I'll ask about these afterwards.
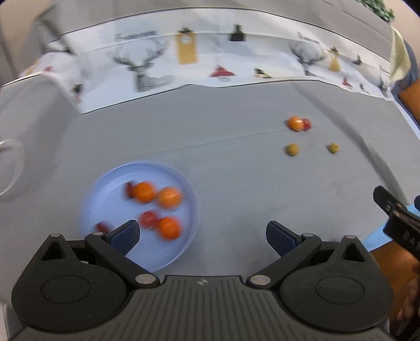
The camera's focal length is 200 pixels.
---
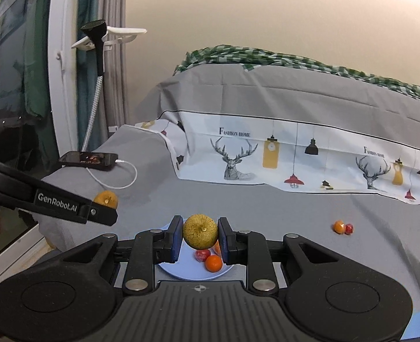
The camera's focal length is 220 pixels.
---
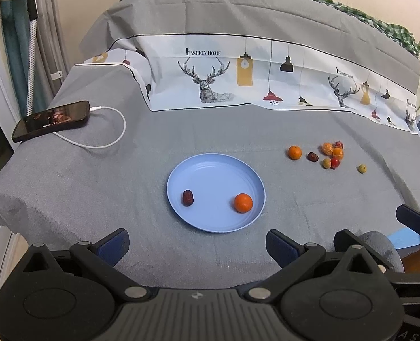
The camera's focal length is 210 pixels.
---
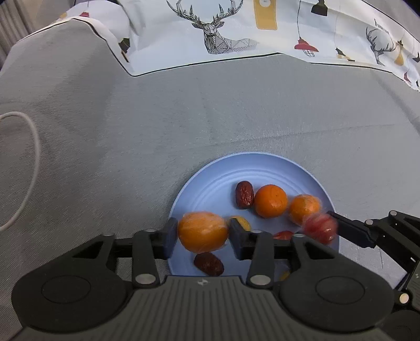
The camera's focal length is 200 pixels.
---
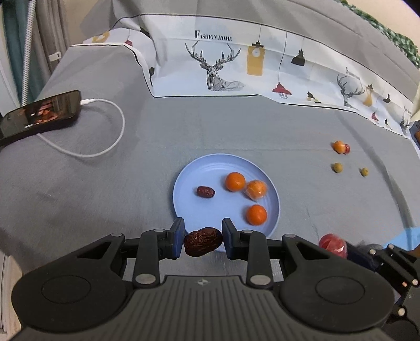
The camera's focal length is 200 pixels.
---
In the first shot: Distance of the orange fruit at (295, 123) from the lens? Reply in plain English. 43 centimetres or so.
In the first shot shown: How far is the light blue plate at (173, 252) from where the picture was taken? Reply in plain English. The camera is 27 centimetres from the light blue plate at (173, 252).
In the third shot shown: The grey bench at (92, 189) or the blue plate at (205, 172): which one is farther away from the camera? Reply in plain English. That would be the blue plate.
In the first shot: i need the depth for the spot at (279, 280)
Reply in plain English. 6 centimetres, roughly.
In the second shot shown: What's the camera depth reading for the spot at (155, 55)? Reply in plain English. I'd say 102 centimetres.
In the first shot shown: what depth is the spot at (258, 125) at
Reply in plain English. 44 centimetres or so.
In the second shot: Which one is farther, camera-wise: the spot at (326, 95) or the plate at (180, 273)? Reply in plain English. The spot at (326, 95) is deeper.
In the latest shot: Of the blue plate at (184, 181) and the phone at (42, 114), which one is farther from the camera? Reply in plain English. I think the blue plate.
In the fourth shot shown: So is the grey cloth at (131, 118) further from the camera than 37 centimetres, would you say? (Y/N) N
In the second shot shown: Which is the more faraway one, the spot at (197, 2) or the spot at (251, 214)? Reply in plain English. That would be the spot at (197, 2).
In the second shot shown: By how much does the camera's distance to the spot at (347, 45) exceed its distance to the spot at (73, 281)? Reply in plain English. Around 69 centimetres deeper.
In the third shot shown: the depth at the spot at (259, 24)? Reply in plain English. It's about 60 centimetres away.
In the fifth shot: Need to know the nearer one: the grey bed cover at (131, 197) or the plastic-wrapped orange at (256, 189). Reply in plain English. The grey bed cover is the nearer one.
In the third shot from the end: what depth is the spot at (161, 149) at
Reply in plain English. 50 centimetres.
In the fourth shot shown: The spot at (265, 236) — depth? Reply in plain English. Looks like 10 centimetres.
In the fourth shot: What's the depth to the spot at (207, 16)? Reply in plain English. The spot at (207, 16) sits about 36 centimetres away.
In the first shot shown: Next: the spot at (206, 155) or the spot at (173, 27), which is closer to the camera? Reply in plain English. I'd say the spot at (206, 155).
